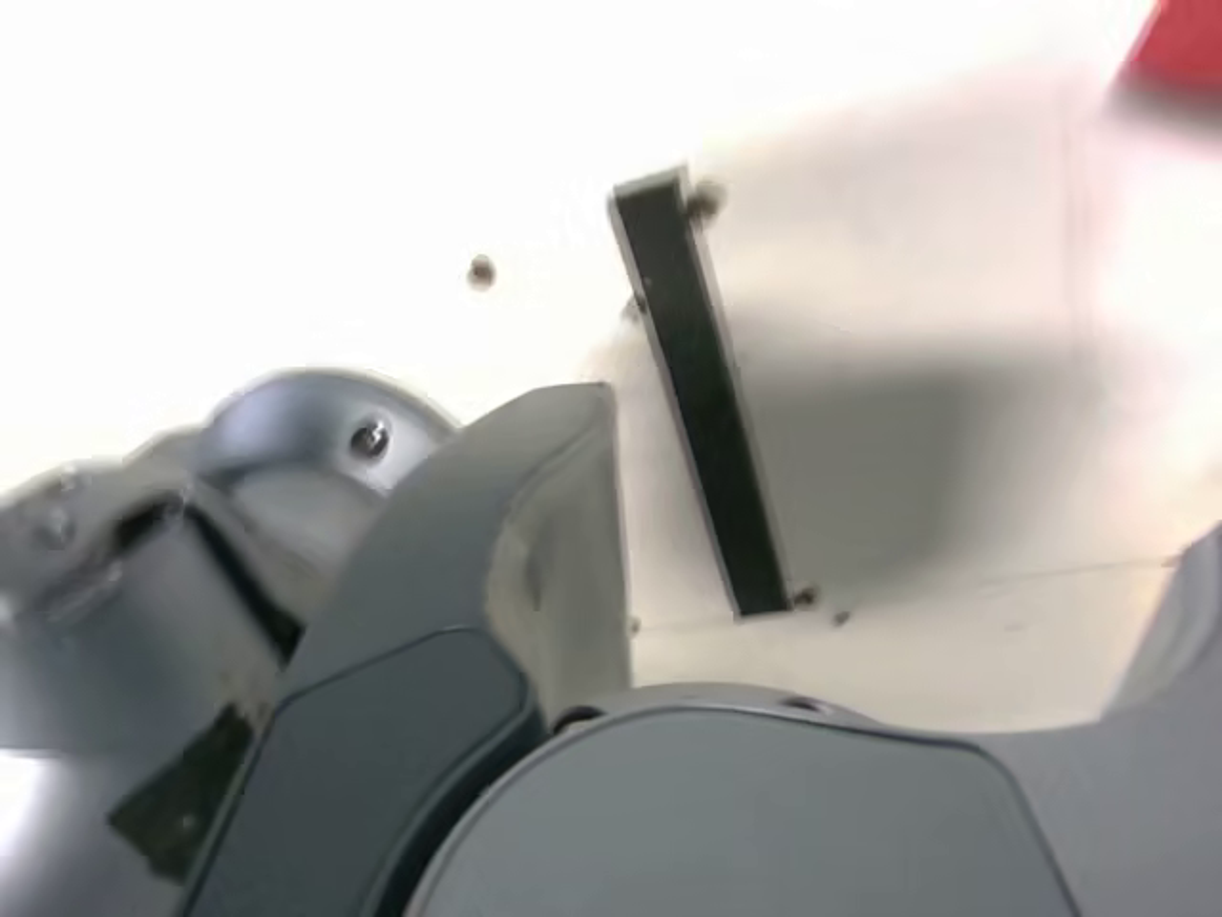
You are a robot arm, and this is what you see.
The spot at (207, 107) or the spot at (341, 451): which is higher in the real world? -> The spot at (341, 451).
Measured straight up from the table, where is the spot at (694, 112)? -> 0.0 cm.
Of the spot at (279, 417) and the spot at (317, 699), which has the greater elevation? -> The spot at (317, 699).
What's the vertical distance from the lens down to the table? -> 20.3 cm.
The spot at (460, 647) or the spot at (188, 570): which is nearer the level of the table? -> The spot at (188, 570).
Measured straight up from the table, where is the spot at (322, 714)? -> 15.9 cm.
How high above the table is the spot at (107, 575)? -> 10.6 cm.
